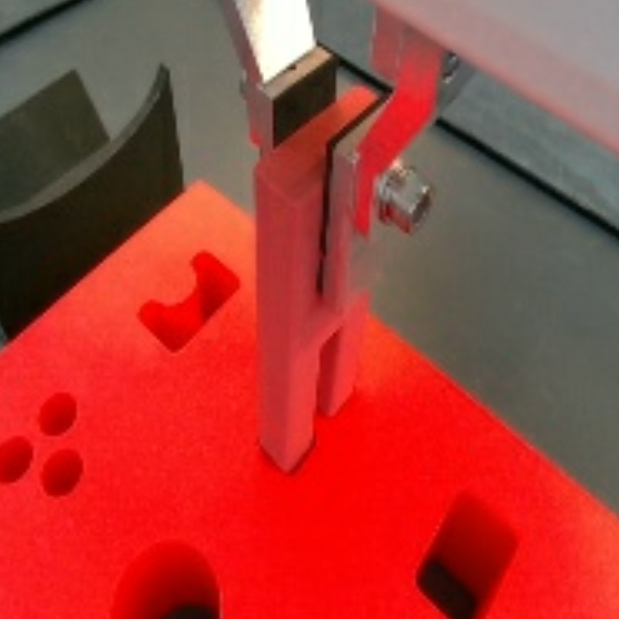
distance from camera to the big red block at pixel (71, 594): 16.1 cm.
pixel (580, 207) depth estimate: 34.1 cm.
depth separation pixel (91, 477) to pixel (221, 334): 3.6 cm.
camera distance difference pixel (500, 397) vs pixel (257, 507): 9.1 cm.
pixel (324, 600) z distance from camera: 16.5 cm.
